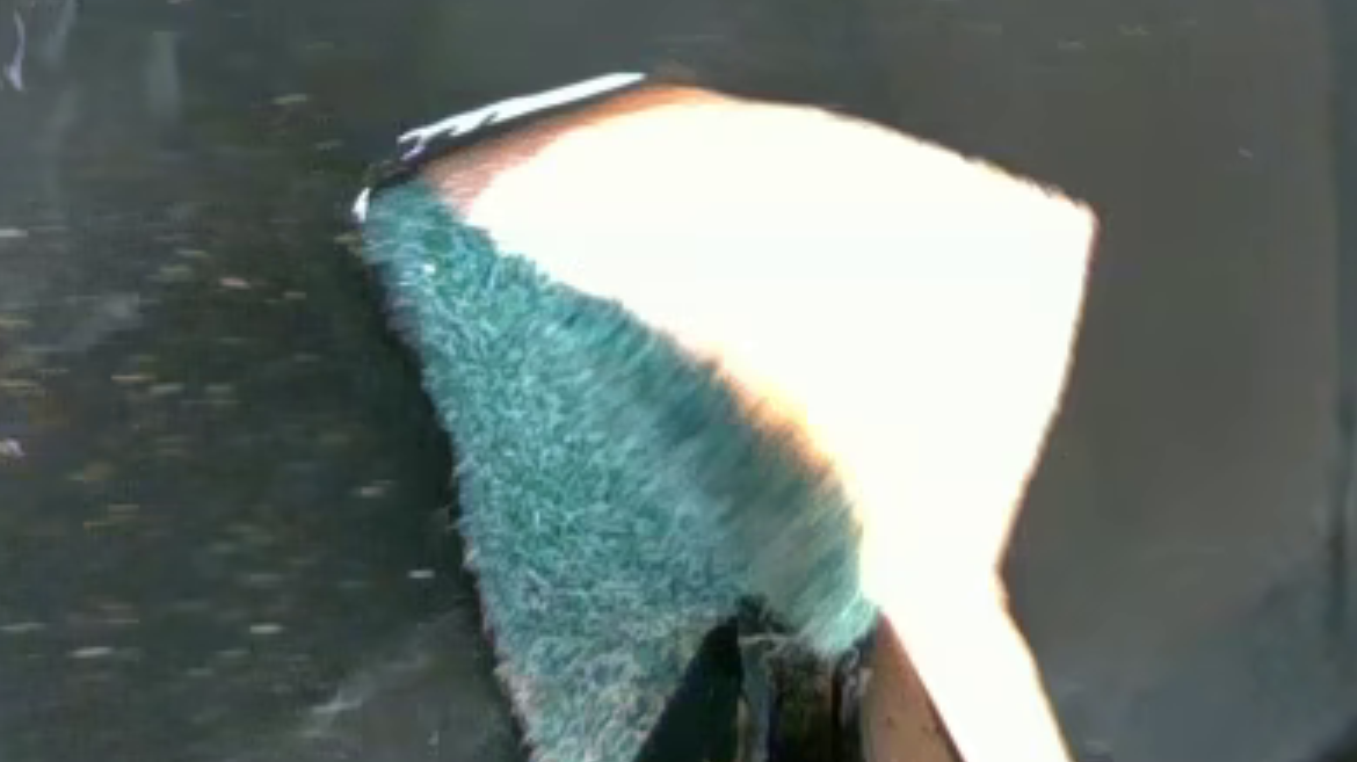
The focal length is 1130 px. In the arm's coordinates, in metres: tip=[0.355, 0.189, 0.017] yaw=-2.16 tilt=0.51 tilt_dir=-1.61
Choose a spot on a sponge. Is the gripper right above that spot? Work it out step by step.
Sponge: pixel (742, 342)
Spot straight below the gripper: (694, 551)
Gap right in the image ≈ 0.002 m
Gap up in the image ≈ 0.024 m
Image right, in the arm's axes = (cos(yaw), sin(yaw)) = (cos(-2.16), sin(-2.16)) = (-0.556, -0.831)
Image up, in the arm's axes = (-sin(yaw), cos(yaw)) = (0.831, -0.556)
Move = gap right × image right + gap up × image up = 0.002 × (-0.556, -0.831) + 0.024 × (0.831, -0.556) = (0.019, -0.015) m
New position = tip + move = (0.355, 0.189) + (0.019, -0.015) = (0.374, 0.174) m
Length of the move = √(0.019² + (-0.015)²) = 0.024 m
Lined up (within 0.02 m)? 0.024 ≥ 0.02, so no
